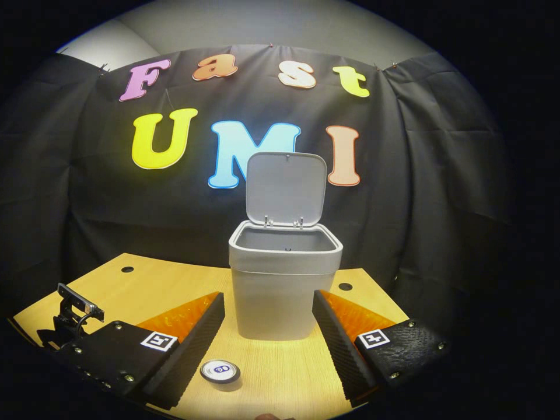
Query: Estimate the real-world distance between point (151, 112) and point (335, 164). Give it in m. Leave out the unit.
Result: 0.839
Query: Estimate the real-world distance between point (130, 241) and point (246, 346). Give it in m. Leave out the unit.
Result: 0.694
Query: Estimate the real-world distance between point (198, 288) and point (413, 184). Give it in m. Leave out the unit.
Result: 1.026
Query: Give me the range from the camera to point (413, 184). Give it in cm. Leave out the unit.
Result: 71.7
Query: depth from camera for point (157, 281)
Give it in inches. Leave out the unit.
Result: 19.2
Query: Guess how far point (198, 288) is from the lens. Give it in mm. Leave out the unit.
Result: 507
